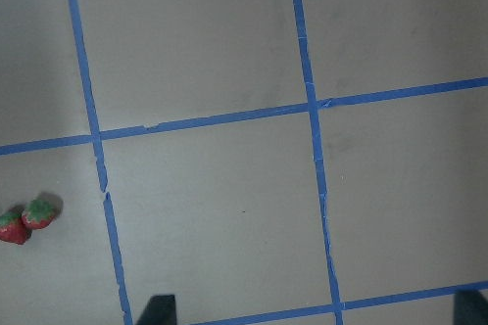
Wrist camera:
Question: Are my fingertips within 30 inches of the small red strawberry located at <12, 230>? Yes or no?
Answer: Yes

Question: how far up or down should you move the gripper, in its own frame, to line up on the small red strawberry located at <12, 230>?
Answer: 2.9 inches down

